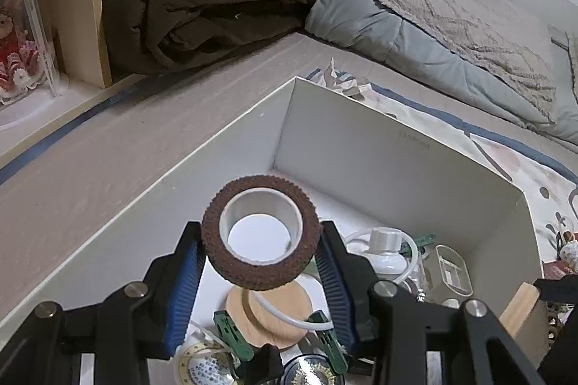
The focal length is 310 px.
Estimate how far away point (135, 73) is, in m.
0.429
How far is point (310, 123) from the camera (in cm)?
30.5
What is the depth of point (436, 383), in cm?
14.4
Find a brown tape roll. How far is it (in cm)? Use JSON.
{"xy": [250, 276], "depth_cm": 9.6}
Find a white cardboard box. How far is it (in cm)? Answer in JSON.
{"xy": [366, 170], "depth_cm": 29.8}
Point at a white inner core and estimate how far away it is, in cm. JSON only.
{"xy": [261, 223], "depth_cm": 29.5}
